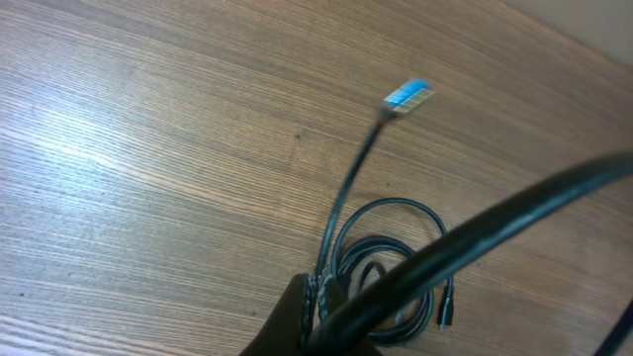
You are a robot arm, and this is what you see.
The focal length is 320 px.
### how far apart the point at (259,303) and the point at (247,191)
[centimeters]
10.0cm

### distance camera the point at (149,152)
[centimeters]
28.2cm

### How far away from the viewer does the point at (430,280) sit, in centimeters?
6.1cm

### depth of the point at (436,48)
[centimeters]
39.3cm

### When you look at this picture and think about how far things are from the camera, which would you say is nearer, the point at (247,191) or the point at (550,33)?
the point at (247,191)

